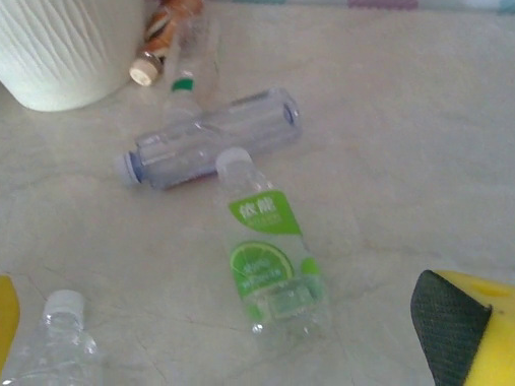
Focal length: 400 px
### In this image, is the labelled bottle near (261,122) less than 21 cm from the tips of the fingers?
no

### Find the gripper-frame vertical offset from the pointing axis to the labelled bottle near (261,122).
down: 7.6 cm

